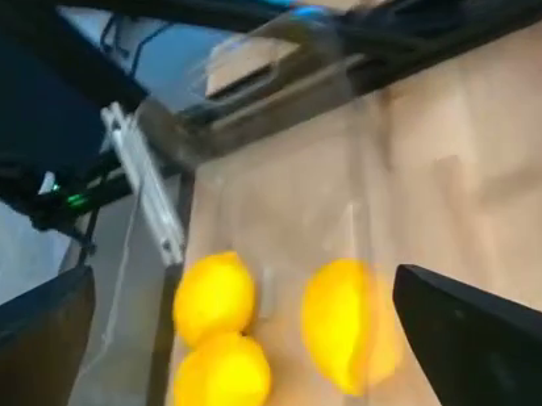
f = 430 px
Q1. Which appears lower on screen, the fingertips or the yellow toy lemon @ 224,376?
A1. The yellow toy lemon @ 224,376

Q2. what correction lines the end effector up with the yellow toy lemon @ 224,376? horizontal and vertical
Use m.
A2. 0.004 m to the left; 0.114 m down

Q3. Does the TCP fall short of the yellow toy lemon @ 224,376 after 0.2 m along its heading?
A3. No

